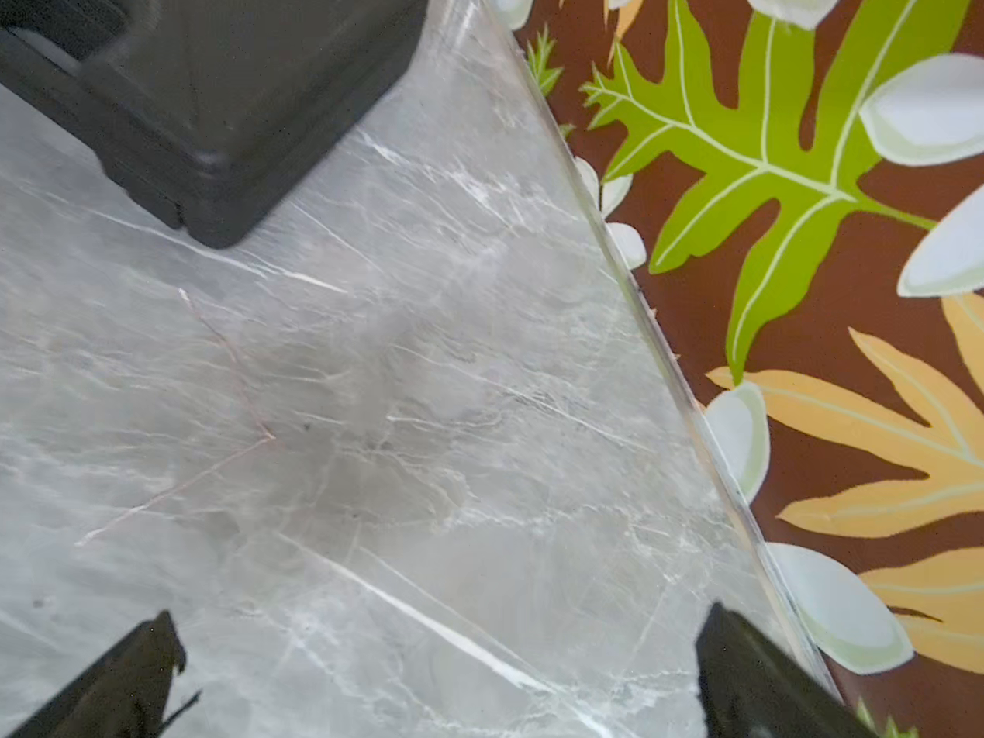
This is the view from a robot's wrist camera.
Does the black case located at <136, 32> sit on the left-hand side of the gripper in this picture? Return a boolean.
true

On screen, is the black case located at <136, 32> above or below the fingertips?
above

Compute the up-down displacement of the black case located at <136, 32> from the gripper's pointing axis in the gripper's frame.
up 0.101 m

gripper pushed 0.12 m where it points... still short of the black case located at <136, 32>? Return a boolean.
true

